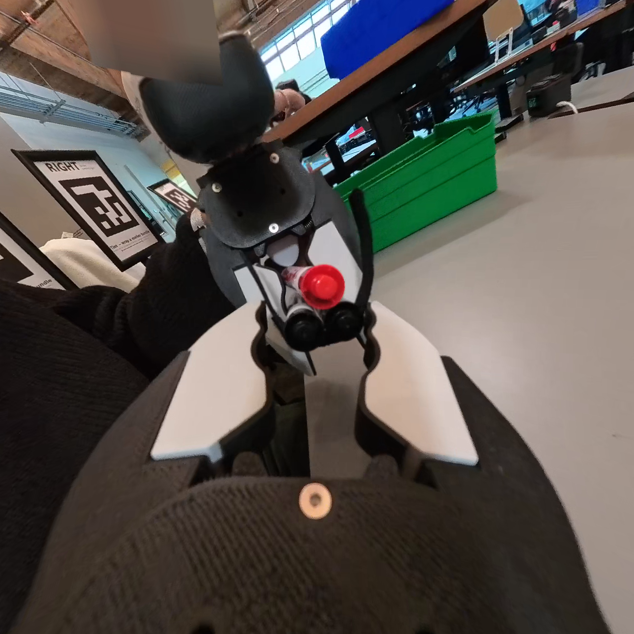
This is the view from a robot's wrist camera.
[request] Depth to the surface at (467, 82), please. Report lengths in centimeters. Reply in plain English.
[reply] Its depth is about 234.6 centimetres.
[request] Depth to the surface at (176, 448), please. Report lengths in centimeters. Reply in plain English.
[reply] Its depth is about 6.3 centimetres.
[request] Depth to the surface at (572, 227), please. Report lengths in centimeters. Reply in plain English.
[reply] Its depth is about 25.7 centimetres.
